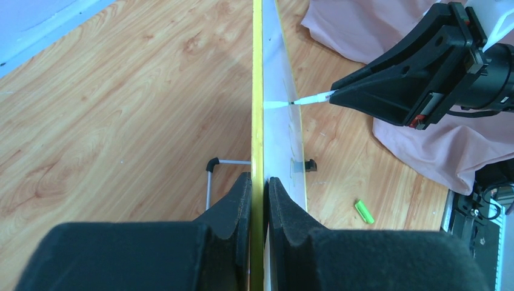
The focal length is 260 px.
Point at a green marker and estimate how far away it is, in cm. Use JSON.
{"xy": [361, 208], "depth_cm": 42.8}
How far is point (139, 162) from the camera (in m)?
0.368
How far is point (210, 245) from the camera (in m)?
0.037
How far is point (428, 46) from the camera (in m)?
0.211
